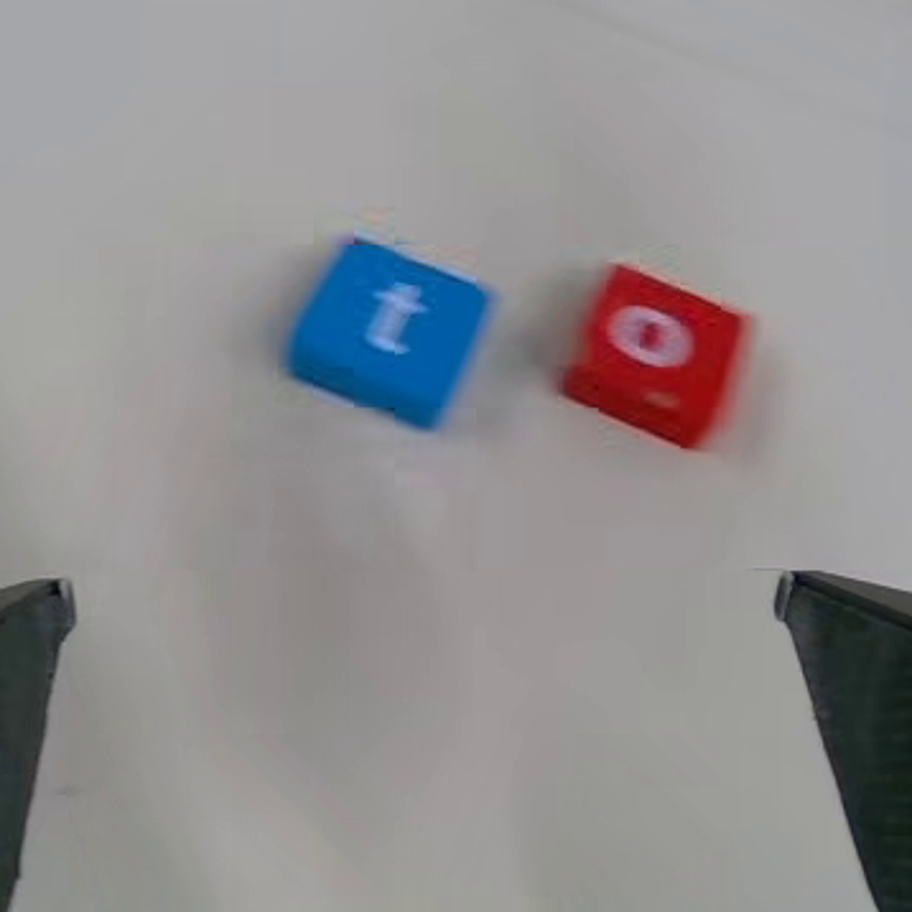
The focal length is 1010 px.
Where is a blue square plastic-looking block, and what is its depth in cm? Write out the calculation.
Location: (385, 337)
Opposite edges: (312, 301), (466, 362)
Apparent size = √((466 − 312)² + (362 − 301)²) = 166 px
Real size ≈ 3.0 cm
Depth = focal length × real size / apparent size = 1010 × 3.0 / 166 = 18.3 cm
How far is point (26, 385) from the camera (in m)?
0.174
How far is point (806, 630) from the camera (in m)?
0.099
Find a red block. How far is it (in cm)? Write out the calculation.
Location: (658, 352)
Opposite edges: (583, 326), (727, 386)
Apparent size = √((727 − 583)² + (386 − 326)²) = 156 px
Real size ≈ 2.9 cm
Depth = focal length × real size / apparent size = 1010 × 2.9 / 156 = 18.8 cm
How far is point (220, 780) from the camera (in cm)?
14.7
